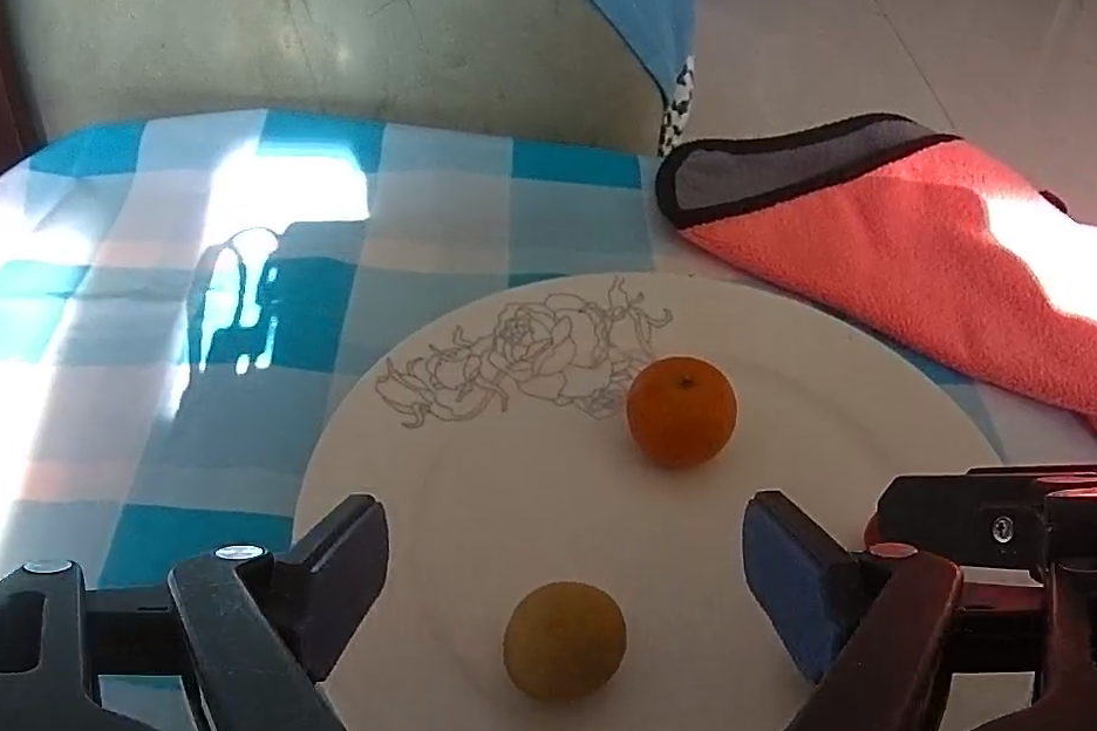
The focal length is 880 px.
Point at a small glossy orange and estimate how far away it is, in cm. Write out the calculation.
Position in the image: (681, 412)
Edge pixels: (679, 356), (679, 471)
Size in the image = 471 − 356 = 115 px
True size ≈ 3.3 cm
Distance from the camera = focal length × true size ÷ size in the image = 880 × 3.3 ÷ 115 = 25.3 cm
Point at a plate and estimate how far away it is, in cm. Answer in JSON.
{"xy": [450, 500], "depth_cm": 23.4}
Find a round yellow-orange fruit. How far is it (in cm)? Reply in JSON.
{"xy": [564, 641], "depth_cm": 19.0}
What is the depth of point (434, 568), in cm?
21.7
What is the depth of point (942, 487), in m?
0.166
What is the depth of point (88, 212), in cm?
32.9
